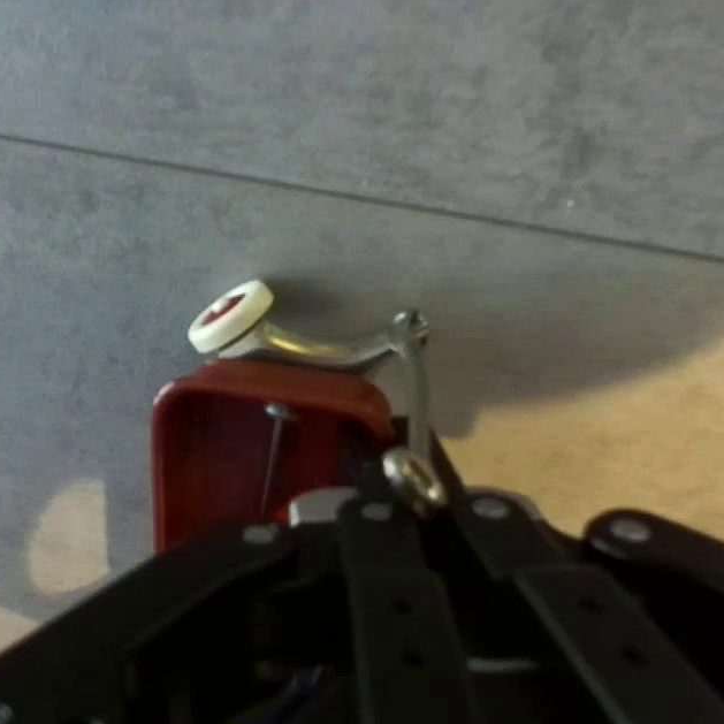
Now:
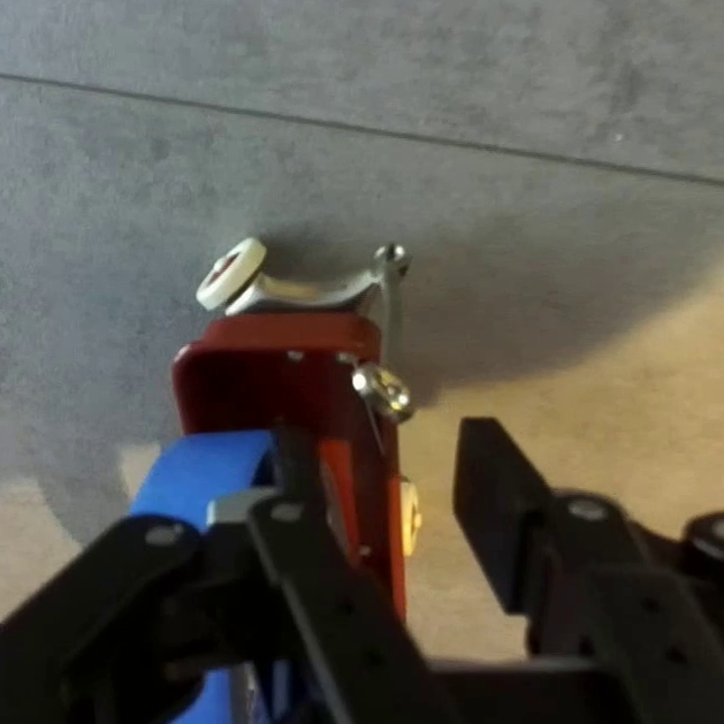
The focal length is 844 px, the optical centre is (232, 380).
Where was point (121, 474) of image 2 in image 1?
[62, 527]
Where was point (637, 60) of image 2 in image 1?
[588, 125]
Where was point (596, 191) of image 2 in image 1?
[548, 258]
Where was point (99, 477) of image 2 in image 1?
[37, 529]
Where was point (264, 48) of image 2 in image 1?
[195, 102]
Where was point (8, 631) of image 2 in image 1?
on the gripper
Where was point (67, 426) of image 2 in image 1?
[3, 479]
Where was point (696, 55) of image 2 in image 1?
[651, 122]
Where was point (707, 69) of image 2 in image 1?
[662, 136]
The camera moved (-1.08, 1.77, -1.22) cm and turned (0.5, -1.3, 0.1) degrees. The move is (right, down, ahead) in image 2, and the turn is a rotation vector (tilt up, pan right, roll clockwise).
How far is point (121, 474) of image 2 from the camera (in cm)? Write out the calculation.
Same point in image 1: (62, 527)
Lens distortion: small
Without the rotation = (62, 527) rotated by (-0.5, 1.3, -0.1) degrees = (82, 534)
Parallax in y = 534 - 474 = 60 px
Pixels from centre = 534 - 380 = 154 px
Depth = (focal length * move down - pixels from centre * move ahead) / parallax = (844 * 1.77 - 154 * (-1.22)) / 60 = (1493.88 - (-187.88)) / 60 = 1681.76 / 60 = 28.0 cm
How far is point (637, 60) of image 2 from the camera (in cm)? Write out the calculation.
Same point in image 1: (588, 125)
Lens distortion: small
Without the rotation = (588, 125) rotated by (-0.5, 1.3, -0.1) degrees = (609, 130)
Parallax in y = 130 - 60 = 70 px
Pixels from centre = 130 - 380 = -250 px
Depth = (focal length * move down - pixels from centre * move ahead) / parallax = (844 * 1.77 - (-250) * (-1.22)) / 70 = (1493.88 - 305) / 70 = 1188.88 / 70 = 17.0 cm
